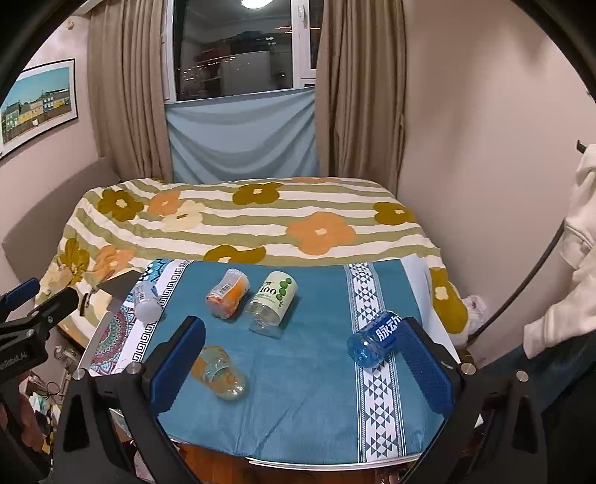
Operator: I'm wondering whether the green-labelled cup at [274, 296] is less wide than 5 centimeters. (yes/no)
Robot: No
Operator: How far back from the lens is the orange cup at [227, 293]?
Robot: 39.3 centimeters
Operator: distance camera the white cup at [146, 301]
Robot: 36.9 centimeters
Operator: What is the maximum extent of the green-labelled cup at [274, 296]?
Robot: 11.9 centimeters
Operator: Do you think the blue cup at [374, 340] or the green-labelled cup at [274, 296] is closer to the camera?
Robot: The blue cup
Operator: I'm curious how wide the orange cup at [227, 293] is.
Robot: 5.5 centimeters
